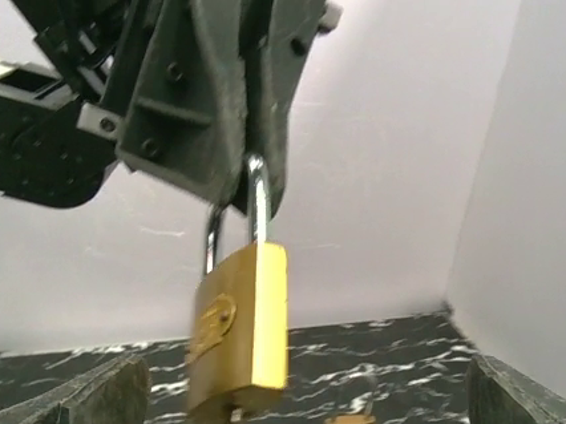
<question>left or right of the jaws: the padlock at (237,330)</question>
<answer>left</answer>
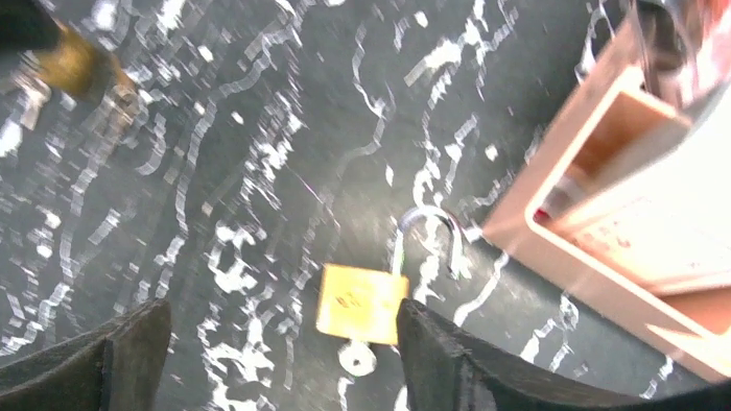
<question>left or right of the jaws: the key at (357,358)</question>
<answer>right</answer>
